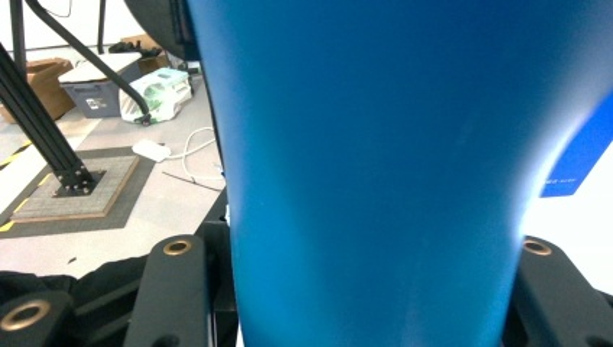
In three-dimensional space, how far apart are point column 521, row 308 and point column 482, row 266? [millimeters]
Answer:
around 18 millimeters
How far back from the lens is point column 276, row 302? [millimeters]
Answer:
around 60 millimeters
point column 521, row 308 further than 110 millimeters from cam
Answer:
nope
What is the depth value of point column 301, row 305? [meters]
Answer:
around 0.057 meters
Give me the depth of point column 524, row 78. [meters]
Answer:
around 0.039 meters
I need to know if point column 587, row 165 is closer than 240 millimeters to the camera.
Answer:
nope
